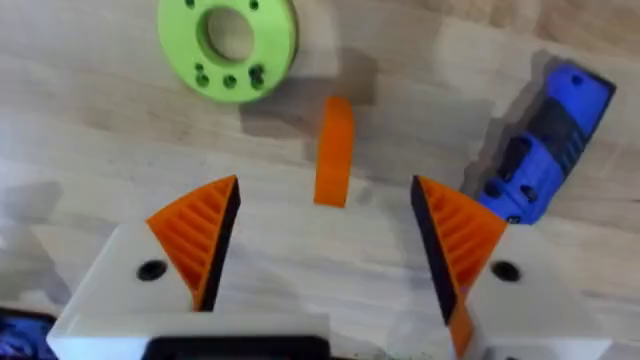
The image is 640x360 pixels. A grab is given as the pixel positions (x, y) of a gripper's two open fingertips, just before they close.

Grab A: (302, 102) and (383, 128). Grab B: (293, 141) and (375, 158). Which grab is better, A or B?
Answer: B

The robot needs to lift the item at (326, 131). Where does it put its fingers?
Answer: [[301, 148], [366, 158]]

